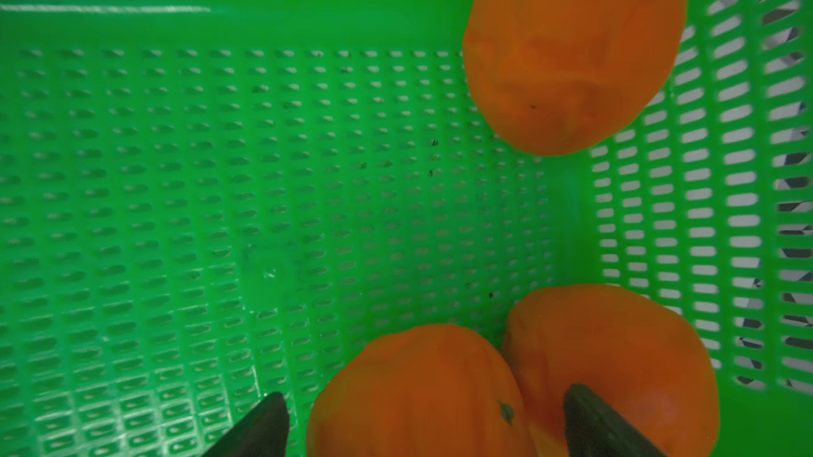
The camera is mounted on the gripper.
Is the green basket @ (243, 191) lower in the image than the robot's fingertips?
No.
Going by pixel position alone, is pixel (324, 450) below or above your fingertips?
Below.
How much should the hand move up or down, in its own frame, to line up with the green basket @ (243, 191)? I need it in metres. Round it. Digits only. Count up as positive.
0.05
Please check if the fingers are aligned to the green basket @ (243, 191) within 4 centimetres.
No.
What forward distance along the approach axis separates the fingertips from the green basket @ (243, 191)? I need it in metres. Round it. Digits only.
0.05
